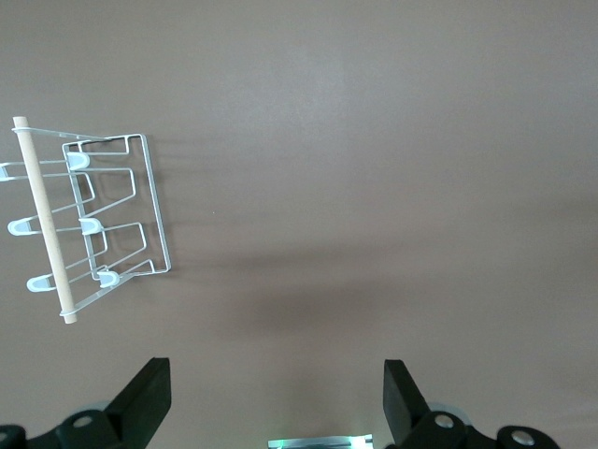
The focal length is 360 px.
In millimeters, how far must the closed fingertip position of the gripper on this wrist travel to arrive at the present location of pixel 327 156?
449

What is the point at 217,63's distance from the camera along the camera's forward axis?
21.69 inches

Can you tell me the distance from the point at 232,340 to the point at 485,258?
454 mm

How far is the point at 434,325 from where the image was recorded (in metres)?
0.62

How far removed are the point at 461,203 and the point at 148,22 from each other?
56.1cm

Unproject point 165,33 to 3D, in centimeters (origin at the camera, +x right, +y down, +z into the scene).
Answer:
(-20.6, -29.6, 54.5)

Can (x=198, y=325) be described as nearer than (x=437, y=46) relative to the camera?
No

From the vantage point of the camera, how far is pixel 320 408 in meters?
0.66

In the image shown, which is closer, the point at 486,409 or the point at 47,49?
the point at 47,49

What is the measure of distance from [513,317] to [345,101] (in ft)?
1.51

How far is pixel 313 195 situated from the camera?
1.923ft

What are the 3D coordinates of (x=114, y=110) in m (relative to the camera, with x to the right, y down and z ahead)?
(-0.296, -0.186, 0.568)

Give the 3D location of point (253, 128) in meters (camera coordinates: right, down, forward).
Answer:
(-0.076, -0.157, 0.568)

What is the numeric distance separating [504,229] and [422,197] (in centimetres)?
14.6

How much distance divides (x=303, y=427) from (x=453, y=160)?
53.9cm

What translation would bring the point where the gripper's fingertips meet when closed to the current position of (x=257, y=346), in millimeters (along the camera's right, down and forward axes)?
(-68, 145, 473)

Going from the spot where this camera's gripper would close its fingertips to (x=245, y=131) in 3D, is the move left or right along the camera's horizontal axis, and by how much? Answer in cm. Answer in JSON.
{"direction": "left", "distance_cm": 7.9}

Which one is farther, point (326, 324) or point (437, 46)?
point (326, 324)

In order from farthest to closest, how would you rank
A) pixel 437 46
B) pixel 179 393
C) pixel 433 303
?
1. pixel 179 393
2. pixel 433 303
3. pixel 437 46

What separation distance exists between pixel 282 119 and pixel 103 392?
587 mm

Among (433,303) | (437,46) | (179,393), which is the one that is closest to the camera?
(437,46)

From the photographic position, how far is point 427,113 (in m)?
0.56

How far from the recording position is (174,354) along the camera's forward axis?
0.64m

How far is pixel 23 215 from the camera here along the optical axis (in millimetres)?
598

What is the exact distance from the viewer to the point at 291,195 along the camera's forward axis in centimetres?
58.7

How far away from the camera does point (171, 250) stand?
23.95 inches

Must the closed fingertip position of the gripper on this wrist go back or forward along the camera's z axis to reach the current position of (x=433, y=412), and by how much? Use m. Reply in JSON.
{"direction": "back", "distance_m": 0.054}
